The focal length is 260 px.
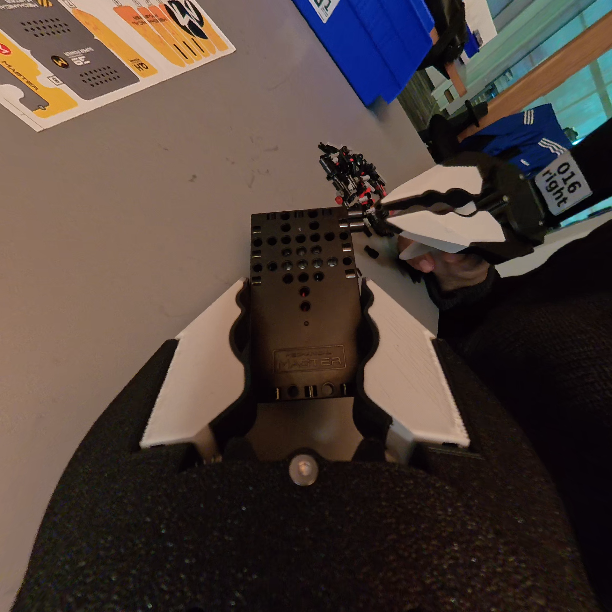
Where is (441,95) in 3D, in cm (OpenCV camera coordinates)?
(257.6, -399.8, 487.6)

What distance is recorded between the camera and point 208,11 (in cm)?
21.5

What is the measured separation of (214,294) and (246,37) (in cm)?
26.5

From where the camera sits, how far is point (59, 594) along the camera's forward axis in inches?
1.57

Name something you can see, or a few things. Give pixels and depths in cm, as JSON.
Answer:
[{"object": "grey table", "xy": [165, 215], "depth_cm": 13.8}]

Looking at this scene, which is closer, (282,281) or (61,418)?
(61,418)

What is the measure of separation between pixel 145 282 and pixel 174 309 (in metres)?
0.018

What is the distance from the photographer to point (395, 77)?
355mm

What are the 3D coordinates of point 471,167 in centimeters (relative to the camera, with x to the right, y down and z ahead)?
(13.0, -10.8, 20.1)

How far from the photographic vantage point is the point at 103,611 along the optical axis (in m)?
0.036

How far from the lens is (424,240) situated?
0.178 m

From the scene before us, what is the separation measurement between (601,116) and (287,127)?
21.022 feet

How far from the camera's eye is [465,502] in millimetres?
48

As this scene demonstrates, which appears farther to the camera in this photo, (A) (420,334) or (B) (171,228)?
(B) (171,228)

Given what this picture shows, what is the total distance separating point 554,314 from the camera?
0.231 m

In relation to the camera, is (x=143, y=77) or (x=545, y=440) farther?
(x=545, y=440)

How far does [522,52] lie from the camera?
4.221 metres

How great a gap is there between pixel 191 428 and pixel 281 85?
12.39 inches
